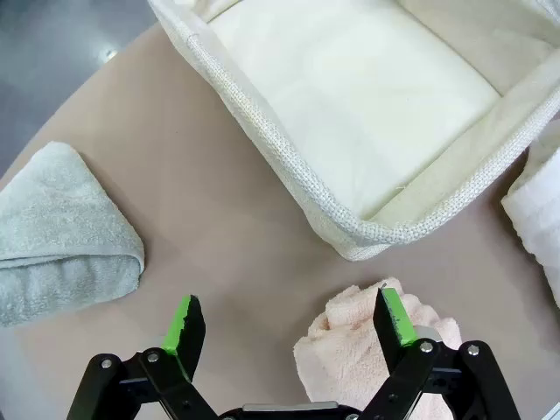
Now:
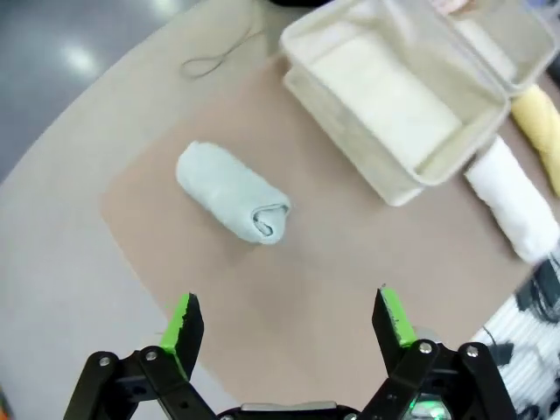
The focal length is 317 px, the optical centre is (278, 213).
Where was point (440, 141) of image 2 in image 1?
[454, 134]
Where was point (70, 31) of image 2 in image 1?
[75, 29]
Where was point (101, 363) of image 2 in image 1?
on the gripper
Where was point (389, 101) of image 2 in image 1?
[355, 59]
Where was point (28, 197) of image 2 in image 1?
hidden
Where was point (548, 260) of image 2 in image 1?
out of view
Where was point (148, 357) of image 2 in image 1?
on the gripper
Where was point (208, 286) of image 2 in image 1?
[59, 347]
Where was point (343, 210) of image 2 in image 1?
[243, 263]
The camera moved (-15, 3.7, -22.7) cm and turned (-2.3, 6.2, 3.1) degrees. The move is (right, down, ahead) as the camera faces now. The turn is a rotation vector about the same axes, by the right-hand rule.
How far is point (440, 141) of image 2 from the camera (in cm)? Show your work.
Same point in image 1: (454, 134)
Lens distortion: too large to triangulate
Depth by eye: about 47.0 cm
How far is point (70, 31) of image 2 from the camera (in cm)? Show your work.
Same point in image 1: (75, 29)
Lens distortion: too large to triangulate
Depth by eye: about 152.7 cm
